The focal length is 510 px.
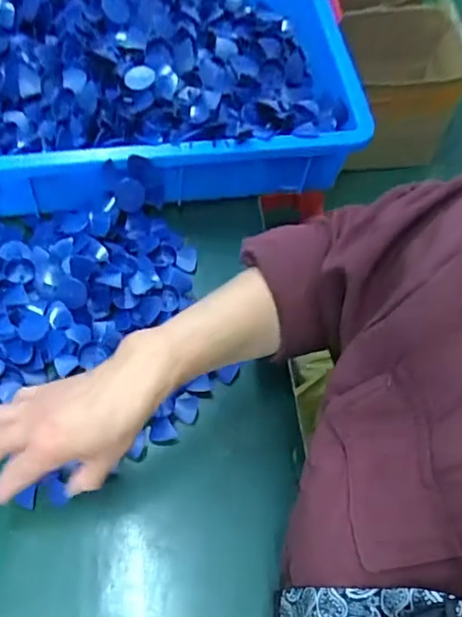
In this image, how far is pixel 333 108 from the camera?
0.675 metres

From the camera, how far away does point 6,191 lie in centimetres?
58.3

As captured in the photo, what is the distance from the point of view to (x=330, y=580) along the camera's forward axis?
0.274m

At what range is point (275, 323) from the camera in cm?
43.2

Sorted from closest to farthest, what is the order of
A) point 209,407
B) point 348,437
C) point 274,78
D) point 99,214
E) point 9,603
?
point 348,437
point 9,603
point 209,407
point 99,214
point 274,78

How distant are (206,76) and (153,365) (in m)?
0.423

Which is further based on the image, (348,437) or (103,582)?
(103,582)

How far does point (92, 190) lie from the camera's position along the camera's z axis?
592mm

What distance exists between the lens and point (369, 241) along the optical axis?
37.9 cm

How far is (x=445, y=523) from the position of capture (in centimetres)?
24.3

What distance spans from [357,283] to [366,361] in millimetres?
80

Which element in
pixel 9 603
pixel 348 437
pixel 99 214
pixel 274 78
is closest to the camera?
pixel 348 437

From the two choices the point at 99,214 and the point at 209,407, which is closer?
the point at 209,407

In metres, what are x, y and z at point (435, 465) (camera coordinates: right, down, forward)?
(0.103, 0.082, 0.254)

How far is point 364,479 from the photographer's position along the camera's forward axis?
0.280 meters

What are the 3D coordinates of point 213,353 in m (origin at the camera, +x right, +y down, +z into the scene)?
(-0.014, 0.040, 0.397)

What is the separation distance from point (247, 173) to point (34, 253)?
24.5 centimetres

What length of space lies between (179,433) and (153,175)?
28.0 cm

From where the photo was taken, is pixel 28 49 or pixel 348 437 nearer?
pixel 348 437

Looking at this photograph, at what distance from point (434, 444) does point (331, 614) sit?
0.375 feet

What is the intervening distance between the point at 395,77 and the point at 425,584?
1882mm

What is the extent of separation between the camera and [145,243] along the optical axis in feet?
1.977

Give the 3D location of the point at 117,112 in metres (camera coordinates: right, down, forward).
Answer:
(-0.123, -0.187, 0.610)
